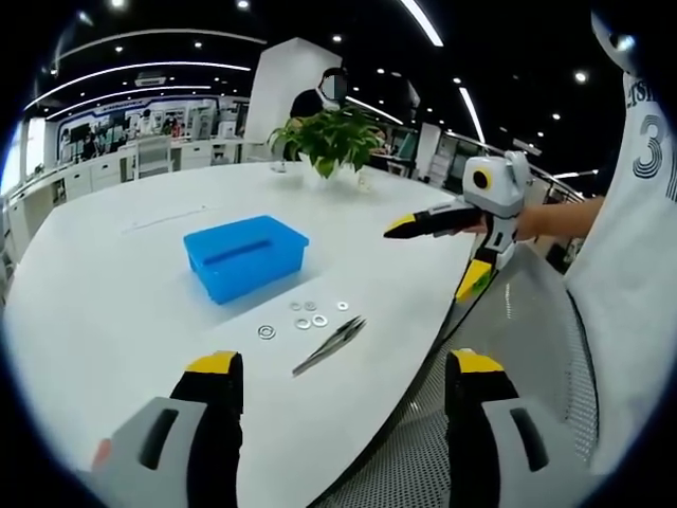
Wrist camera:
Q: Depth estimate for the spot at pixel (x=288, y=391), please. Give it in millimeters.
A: 181 millimeters or so.
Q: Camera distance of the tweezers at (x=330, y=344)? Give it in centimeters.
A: Roughly 24.3 centimeters from the viewpoint.
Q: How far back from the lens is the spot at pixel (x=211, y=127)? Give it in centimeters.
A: It's roughly 255.1 centimeters from the lens.
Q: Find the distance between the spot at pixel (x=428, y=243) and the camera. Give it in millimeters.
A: The spot at pixel (x=428, y=243) sits about 574 millimeters away.
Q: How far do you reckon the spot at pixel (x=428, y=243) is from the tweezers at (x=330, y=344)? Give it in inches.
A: roughly 17.1 inches
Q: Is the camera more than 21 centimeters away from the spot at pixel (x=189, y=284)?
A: yes
